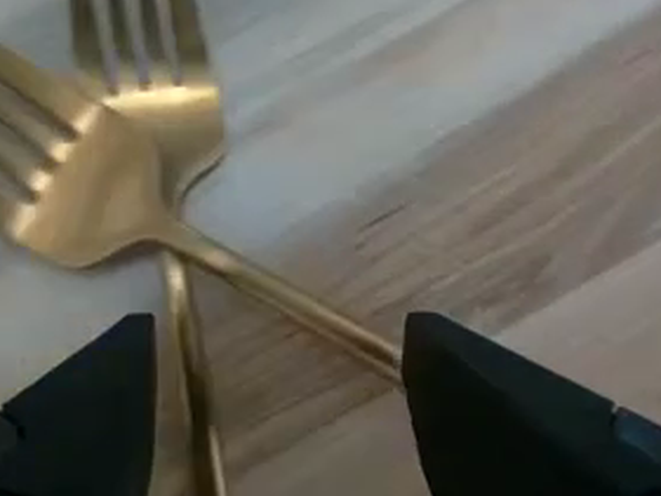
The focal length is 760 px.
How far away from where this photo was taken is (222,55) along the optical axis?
5.27 inches

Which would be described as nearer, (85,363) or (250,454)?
(85,363)

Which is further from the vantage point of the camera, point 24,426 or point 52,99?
point 52,99

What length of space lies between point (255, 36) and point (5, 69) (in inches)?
1.76

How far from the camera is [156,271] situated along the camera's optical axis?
5.06 inches

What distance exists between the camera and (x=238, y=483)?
12.8 cm

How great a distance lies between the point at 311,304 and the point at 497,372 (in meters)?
0.049

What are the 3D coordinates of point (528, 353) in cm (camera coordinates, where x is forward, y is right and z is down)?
(13.9, 3.3, 1.8)

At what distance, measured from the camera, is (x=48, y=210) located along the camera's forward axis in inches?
4.90

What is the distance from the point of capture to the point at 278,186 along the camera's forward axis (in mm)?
134

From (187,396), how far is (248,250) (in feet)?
0.088

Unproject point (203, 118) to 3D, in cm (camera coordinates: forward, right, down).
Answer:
(13.2, -2.3, -2.3)

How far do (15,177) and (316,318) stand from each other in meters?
0.057

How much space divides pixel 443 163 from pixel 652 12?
49mm

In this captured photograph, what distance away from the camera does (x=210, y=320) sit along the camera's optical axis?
130mm

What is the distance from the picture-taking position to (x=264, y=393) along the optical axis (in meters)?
0.130

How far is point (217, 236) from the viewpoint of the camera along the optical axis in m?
0.131

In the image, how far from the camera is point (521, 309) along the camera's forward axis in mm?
139

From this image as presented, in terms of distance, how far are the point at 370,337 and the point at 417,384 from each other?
30 millimetres

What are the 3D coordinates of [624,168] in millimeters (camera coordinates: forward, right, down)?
(145, 52, -14)
